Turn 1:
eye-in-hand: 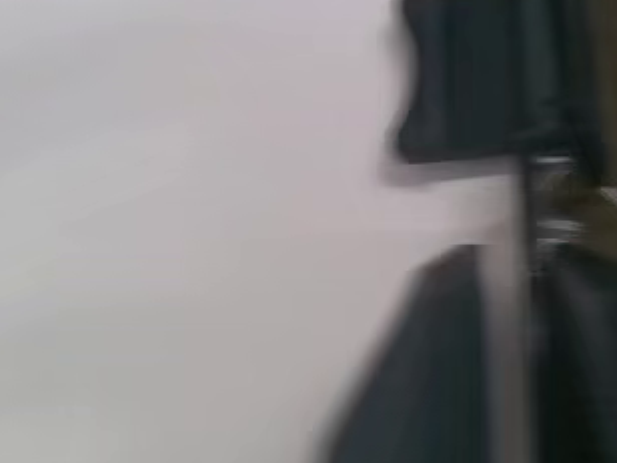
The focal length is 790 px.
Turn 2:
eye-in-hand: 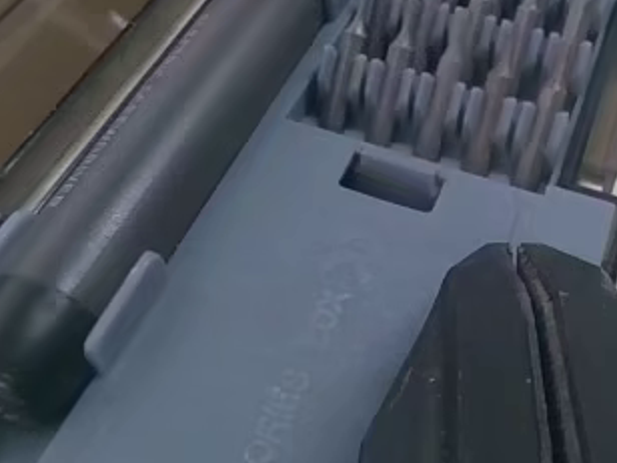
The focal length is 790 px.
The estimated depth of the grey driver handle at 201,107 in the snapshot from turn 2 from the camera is 116 mm.
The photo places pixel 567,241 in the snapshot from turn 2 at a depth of 106 mm.
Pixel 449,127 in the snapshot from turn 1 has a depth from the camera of 112 mm.
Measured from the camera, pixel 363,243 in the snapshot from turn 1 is 113 mm away.
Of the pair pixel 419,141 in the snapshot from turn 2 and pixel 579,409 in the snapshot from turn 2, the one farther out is pixel 419,141 in the snapshot from turn 2.
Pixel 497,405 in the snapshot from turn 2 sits 62 mm from the camera.
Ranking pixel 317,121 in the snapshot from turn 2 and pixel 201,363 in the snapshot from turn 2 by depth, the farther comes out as pixel 317,121 in the snapshot from turn 2.
